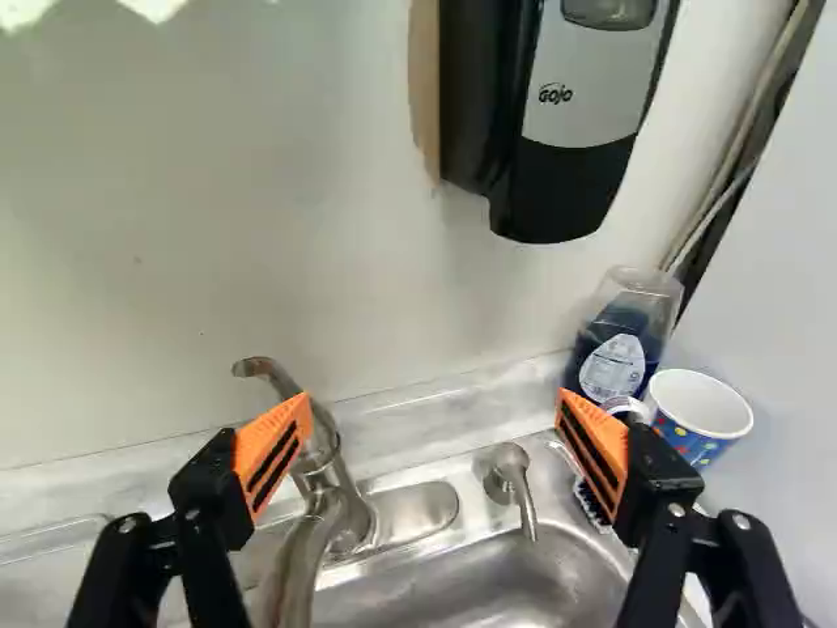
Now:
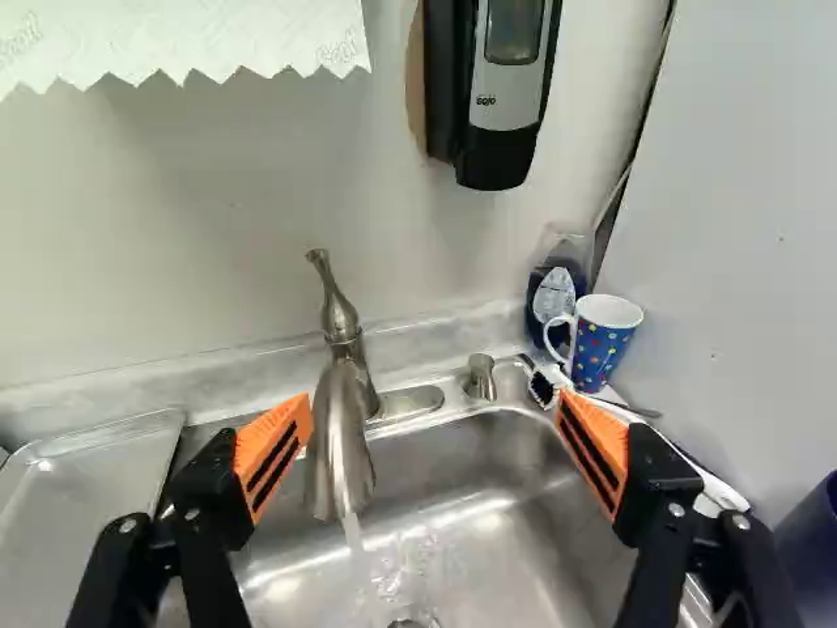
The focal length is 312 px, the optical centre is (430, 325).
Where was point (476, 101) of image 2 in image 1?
[539, 95]
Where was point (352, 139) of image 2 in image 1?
[323, 155]
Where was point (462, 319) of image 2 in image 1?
[481, 391]
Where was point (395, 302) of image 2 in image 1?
[393, 372]
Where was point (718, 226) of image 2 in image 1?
out of view
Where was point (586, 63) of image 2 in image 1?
[687, 41]
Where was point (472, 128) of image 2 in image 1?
[526, 142]
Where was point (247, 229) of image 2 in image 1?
[167, 292]
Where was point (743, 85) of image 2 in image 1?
out of view
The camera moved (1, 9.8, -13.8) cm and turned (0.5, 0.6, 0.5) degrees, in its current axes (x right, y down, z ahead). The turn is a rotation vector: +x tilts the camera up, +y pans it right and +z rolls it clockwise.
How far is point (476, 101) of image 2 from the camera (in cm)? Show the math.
In image 1: (539, 95)
Lens distortion: small
Corrected for the turn = (539, 95) rotated by (-0.5, -0.6, -0.5) degrees = (533, 99)
Shift in x = 533 - 476 = 57 px
Pixels from centre = 533 - 430 = 103 px
Depth = (focal length * move right - pixels from centre * move ahead) / shift = (312 * 1 - 103 * (-13.8)) / 57 = (312 - (-1421.4)) / 57 = 1733.4 / 57 = 30.4 cm
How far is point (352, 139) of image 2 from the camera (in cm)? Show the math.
In image 1: (323, 155)
Lens distortion: small
Corrected for the turn = (323, 155) rotated by (-0.5, -0.6, -0.5) degrees = (318, 159)
Shift in x = 318 - 352 = -34 px
Pixels from centre = 318 - 430 = -112 px
Depth = (focal length * move right - pixels from centre * move ahead) / shift = (312 * 1 - (-112) * (-13.8)) / (-34) = (312 - 1545.6) / (-34) = -1233.6 / (-34) = 36.3 cm
